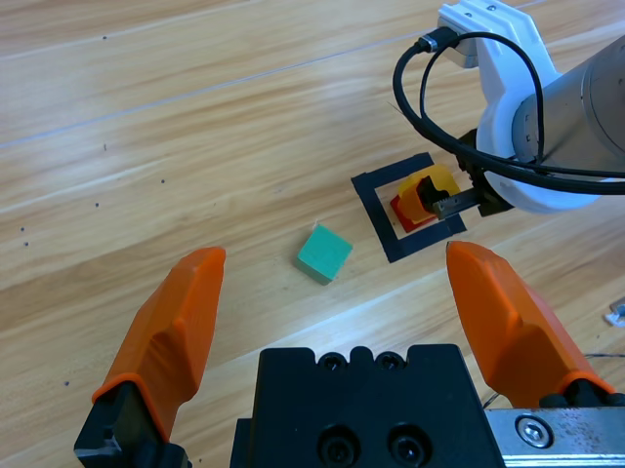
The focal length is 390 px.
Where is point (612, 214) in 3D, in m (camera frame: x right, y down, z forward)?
(0.370, -0.028, 0.467)

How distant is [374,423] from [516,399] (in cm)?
5.3

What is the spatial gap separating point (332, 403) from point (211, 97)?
0.420 meters

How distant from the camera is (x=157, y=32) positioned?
0.438 meters

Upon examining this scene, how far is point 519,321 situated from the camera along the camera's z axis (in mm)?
93

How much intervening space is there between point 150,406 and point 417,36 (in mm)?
532

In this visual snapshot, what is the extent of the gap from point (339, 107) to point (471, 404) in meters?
0.420

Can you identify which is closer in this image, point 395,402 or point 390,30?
point 395,402

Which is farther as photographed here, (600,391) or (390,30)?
(390,30)

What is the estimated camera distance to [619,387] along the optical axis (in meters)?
0.411

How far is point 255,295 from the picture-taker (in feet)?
1.248

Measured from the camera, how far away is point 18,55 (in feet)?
1.336

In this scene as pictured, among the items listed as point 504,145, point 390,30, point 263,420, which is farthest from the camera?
point 390,30

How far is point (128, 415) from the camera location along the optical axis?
0.076m

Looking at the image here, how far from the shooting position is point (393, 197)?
0.429m

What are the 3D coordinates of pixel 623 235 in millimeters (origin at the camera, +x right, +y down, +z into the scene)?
(379, -2, 461)

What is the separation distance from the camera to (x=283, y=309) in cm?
38.1

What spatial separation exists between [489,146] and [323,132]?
0.229 m

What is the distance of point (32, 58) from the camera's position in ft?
1.341

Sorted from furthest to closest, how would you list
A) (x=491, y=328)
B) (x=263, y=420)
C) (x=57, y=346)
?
(x=57, y=346) → (x=491, y=328) → (x=263, y=420)

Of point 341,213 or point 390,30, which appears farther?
point 390,30

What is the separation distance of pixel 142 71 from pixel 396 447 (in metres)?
0.467

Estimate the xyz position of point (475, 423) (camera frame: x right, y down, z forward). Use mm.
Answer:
(28, 32, 64)
